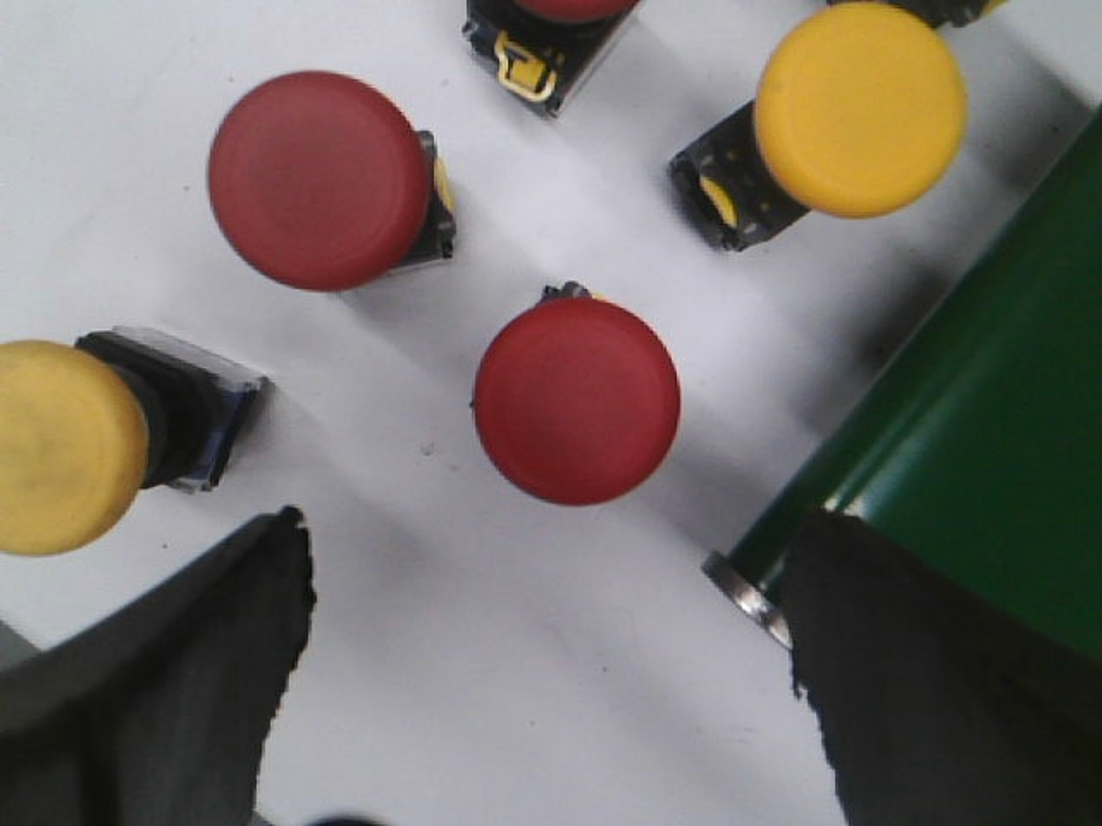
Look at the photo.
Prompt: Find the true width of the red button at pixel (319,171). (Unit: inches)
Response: 1.5 inches, roughly.

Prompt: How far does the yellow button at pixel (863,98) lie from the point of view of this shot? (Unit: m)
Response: Depth: 0.154 metres.

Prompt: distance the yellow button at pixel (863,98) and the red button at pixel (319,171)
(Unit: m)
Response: Around 0.098 metres.

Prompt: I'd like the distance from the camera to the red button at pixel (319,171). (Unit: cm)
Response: 14.9 centimetres from the camera.

